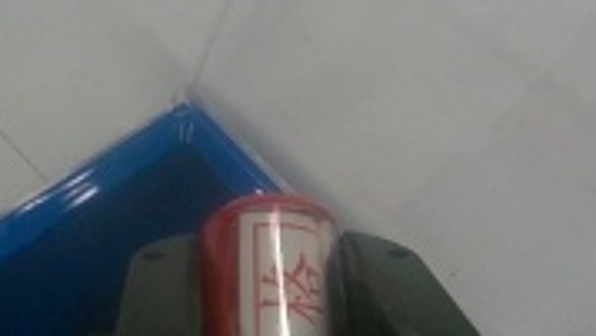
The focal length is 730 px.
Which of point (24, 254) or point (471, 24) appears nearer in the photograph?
point (24, 254)

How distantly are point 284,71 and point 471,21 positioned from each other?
62 mm

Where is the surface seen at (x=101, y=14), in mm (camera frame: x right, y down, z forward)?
(-57, -44, 212)

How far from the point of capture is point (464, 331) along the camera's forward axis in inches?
3.12

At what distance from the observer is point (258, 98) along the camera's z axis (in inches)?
8.04

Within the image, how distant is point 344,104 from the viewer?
0.683 ft

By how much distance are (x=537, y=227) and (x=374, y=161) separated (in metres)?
0.045

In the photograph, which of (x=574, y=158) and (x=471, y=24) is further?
(x=471, y=24)

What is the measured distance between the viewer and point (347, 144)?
0.201 meters

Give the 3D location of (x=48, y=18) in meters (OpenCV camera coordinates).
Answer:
(-0.072, -0.043, 0.208)

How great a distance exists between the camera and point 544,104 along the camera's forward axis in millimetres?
220

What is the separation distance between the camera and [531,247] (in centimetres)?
19.3

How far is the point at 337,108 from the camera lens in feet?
0.678

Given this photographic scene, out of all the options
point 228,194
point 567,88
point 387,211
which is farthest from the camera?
point 567,88

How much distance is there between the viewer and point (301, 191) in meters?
0.190

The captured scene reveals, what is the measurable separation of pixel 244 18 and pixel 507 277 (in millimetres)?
104

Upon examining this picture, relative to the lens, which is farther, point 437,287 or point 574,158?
point 574,158

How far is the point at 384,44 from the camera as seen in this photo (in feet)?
0.731

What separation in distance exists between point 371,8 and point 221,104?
0.060 metres

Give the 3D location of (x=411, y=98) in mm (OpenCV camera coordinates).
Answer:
(31, -19, 213)

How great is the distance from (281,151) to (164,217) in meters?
0.045

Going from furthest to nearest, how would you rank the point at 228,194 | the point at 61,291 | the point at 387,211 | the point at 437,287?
1. the point at 387,211
2. the point at 228,194
3. the point at 61,291
4. the point at 437,287

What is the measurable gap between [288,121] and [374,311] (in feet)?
0.395
